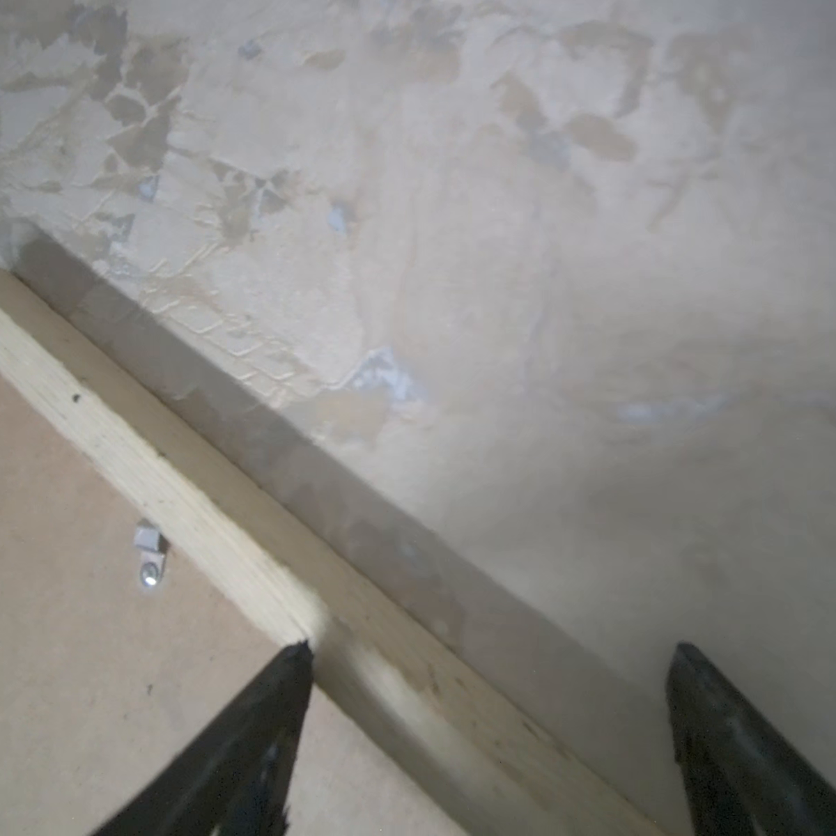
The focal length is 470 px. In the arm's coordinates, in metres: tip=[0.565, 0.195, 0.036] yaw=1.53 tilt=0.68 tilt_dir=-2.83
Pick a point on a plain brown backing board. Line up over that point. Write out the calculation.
Plain brown backing board: pixel (23, 683)
Spot straight below the gripper: (499, 656)
Error right in the picture ≈ -0.153 m
Error up in the picture ≈ -0.019 m
Picture right, in the arm's axes = (cos(yaw), sin(yaw)) = (cos(1.53), sin(1.53)) = (0.041, 0.999)
Picture up, in the arm's axes = (-sin(yaw), cos(yaw)) = (-0.999, 0.041)
Move = error right · picture right + error up · picture up = -0.153 · (0.041, 0.999) + (-0.019) · (-0.999, 0.041) = (0.013, -0.154) m
Goal = tip + move = (0.565, 0.195) + (0.013, -0.154) = (0.578, 0.041) m
Length of the move = √(0.013² + (-0.154)²) = 0.155 m
Lined up already (within 0.02 m)? 0.155 ≥ 0.02, so no
